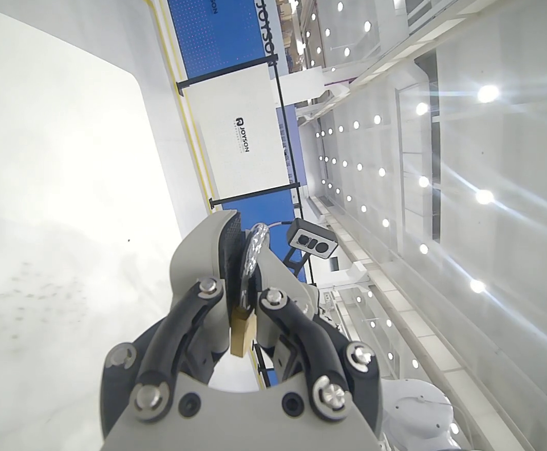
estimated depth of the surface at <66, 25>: 117 cm
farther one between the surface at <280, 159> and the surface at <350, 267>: the surface at <350, 267>
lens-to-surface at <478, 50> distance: 655 cm
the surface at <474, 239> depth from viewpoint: 743 cm
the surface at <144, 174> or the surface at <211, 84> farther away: the surface at <211, 84>
